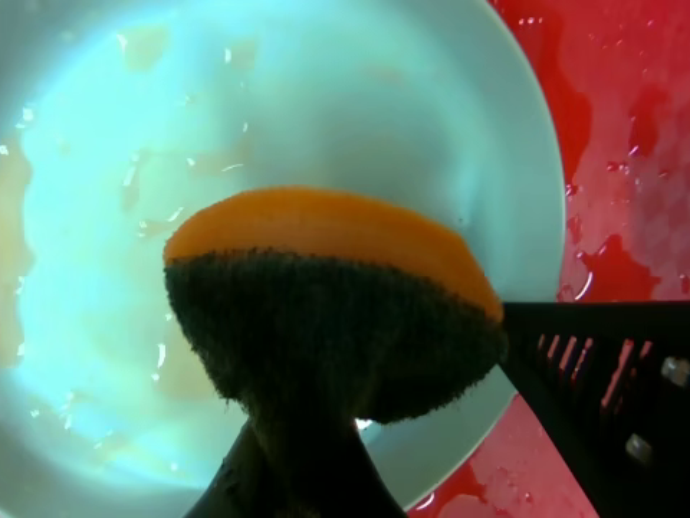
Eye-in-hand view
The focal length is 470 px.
Operator: Can you tell how far pixel (511, 217) is from the camera (cm)? Tell me briefly.
Robot: Estimated at 16.6 centimetres.
Operator: Range to pixel (683, 82) (cm)? Tell me briefly.
Robot: 19.4 centimetres, roughly.
Operator: Tell me the distance between the camera and pixel (258, 88). (in cm) Tell me briefly.
Robot: 12.8 centimetres or so.
